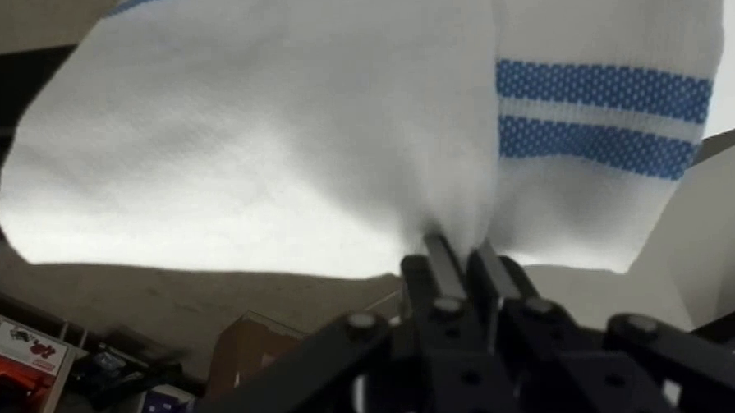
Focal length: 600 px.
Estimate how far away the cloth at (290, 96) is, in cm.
17.5
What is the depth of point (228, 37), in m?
0.183
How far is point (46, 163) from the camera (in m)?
0.181
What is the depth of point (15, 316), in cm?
247.9
